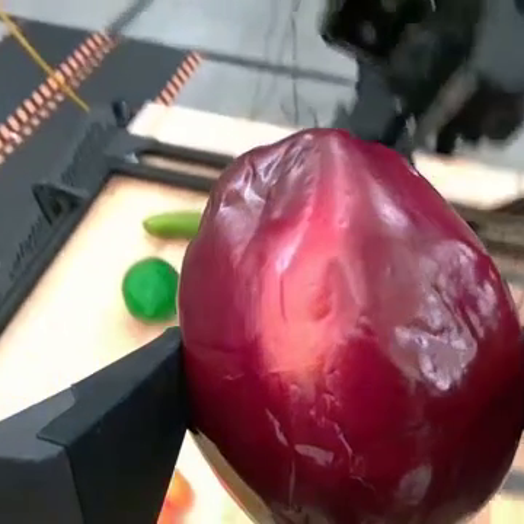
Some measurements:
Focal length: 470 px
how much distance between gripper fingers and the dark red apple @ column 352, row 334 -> About 0.035 metres.
